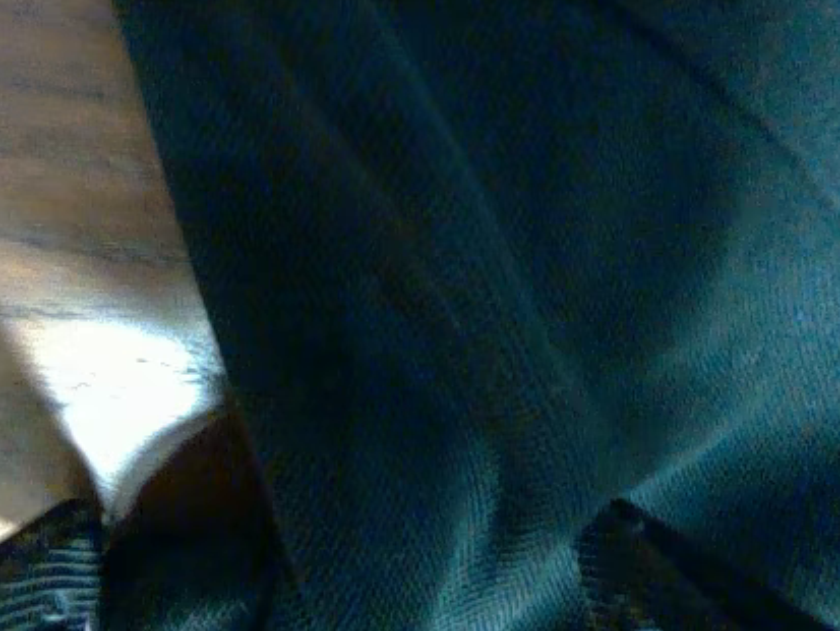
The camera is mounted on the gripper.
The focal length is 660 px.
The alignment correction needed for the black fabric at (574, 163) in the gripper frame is 0.030 meters to the right and 0.051 meters up.
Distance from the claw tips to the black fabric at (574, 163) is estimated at 0.060 meters.
